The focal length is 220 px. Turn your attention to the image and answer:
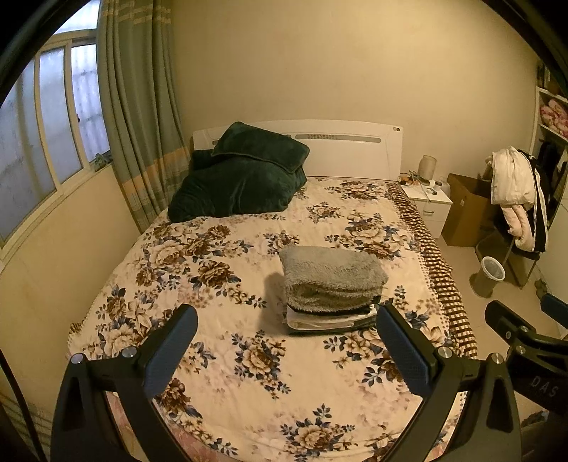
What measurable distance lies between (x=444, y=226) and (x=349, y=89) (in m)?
1.510

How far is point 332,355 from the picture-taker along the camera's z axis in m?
0.618

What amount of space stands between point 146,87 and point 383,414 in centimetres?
219.7

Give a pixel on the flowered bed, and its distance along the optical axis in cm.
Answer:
(219, 270), 95.0 cm

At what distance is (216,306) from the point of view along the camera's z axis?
79.9 centimetres

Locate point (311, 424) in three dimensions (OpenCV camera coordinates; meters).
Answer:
(0.076, 0.518, 0.456)

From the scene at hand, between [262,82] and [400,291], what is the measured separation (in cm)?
167.1

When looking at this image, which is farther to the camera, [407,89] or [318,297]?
[407,89]

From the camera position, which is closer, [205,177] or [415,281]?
[415,281]

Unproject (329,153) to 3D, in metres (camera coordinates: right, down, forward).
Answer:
(0.353, -0.694, 1.604)

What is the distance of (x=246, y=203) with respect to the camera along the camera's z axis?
1.289 meters

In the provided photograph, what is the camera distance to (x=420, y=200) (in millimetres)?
1450

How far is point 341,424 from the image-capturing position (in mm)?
445

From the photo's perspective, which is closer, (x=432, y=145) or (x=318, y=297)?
(x=318, y=297)

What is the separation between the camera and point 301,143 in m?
1.548

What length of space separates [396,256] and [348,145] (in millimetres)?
1019

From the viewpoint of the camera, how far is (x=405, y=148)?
4.925 feet

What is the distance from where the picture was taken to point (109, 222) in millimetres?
1101
